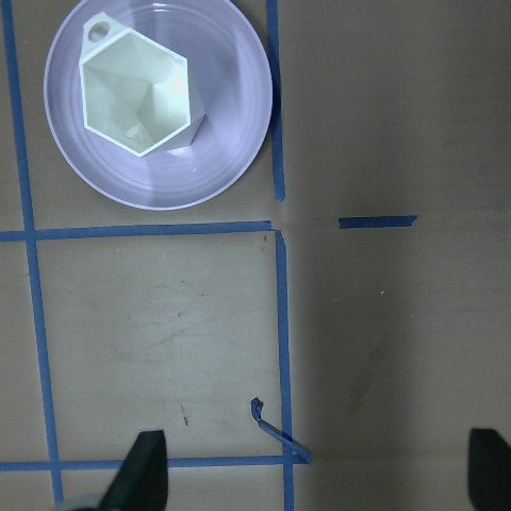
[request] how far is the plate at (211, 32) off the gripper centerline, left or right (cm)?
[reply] About 7.5 centimeters to the left.
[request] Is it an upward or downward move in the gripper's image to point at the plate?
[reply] Up, in its own frame.
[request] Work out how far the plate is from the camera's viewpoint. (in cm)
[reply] Approximately 43.7 centimeters.
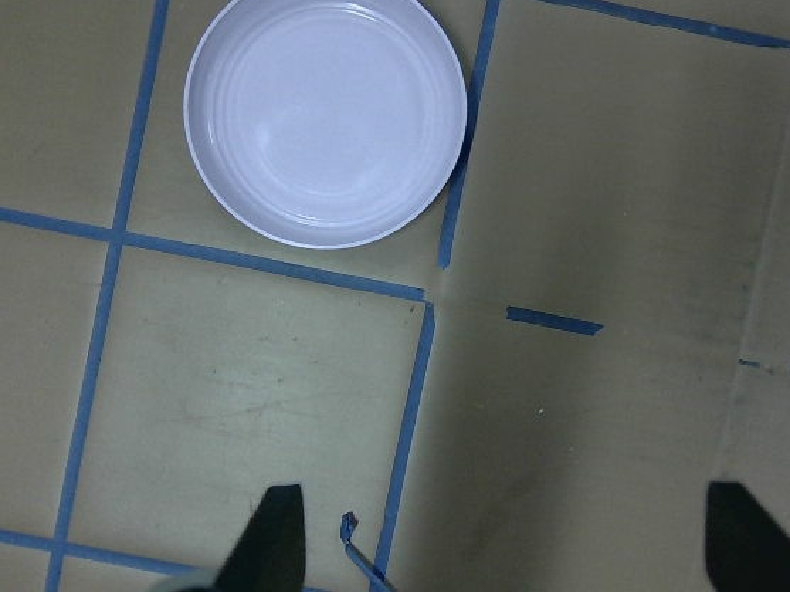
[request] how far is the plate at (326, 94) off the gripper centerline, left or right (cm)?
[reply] About 11.0 centimeters to the left.
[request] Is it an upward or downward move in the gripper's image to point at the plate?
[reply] Up, in its own frame.
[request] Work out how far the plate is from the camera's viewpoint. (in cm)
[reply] Approximately 48.8 centimeters.
